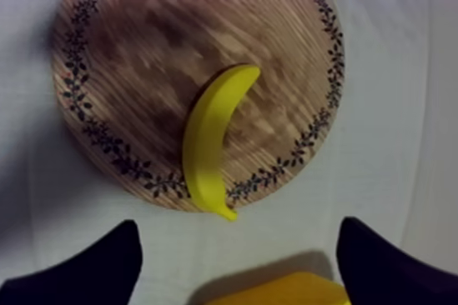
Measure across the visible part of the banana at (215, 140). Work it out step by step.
Actual span ≈ 12.9 cm
Endpoints: (204, 211), (228, 68)
Span in the image = √((228 - 204)² + (211 - 68)²) = 145 px
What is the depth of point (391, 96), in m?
0.418
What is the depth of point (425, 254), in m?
0.470
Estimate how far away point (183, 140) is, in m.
0.272
